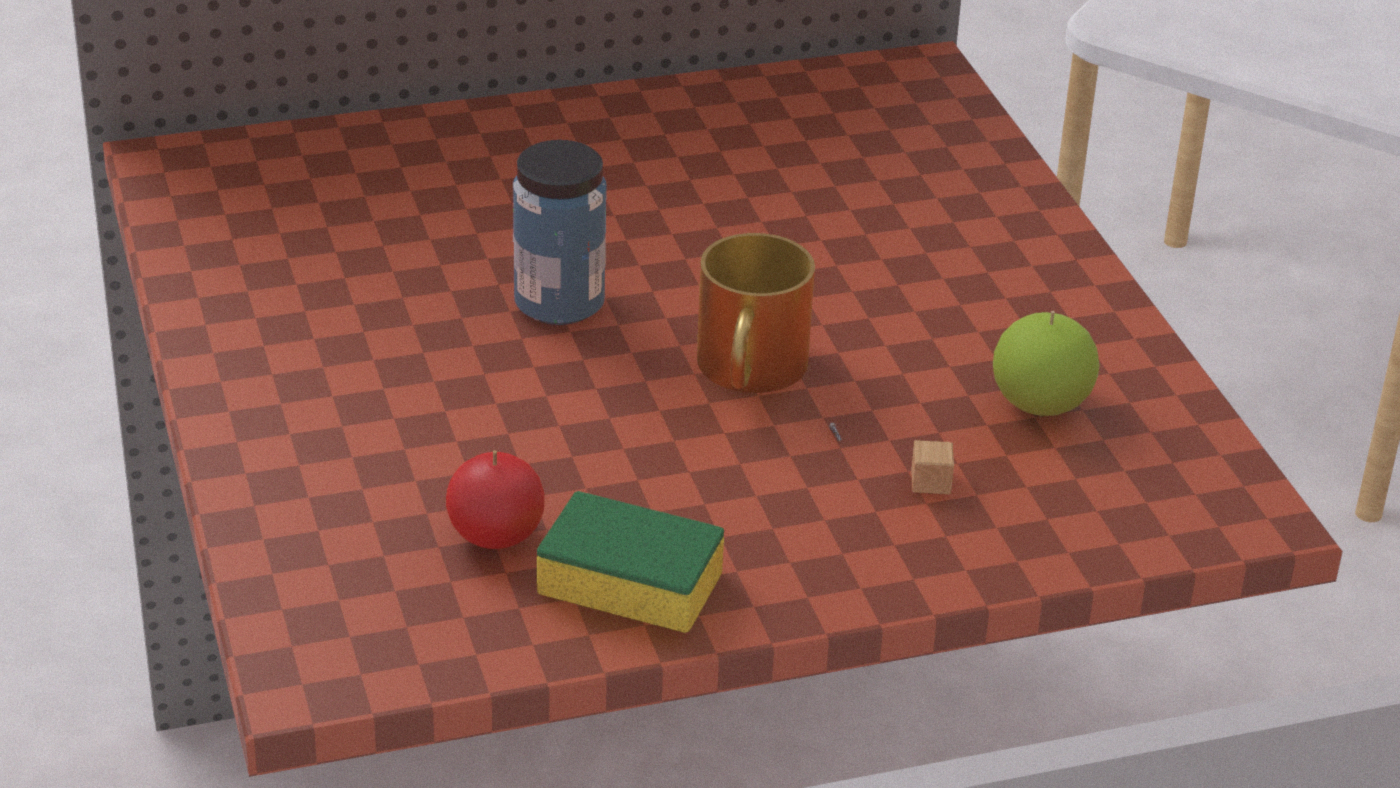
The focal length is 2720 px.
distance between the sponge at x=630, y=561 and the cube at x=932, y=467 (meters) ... 0.2
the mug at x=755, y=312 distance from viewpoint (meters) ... 1.9
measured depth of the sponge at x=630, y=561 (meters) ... 1.7
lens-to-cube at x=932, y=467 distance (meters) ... 1.8
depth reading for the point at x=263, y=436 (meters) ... 1.8
